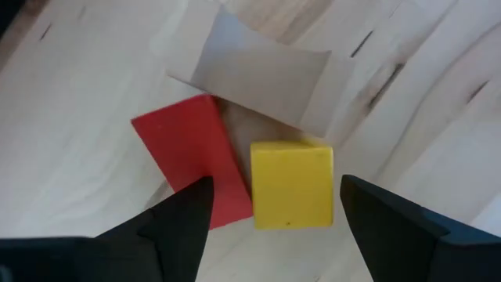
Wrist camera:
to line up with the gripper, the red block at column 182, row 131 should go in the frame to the right.
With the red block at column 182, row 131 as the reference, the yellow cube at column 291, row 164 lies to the right in the picture.
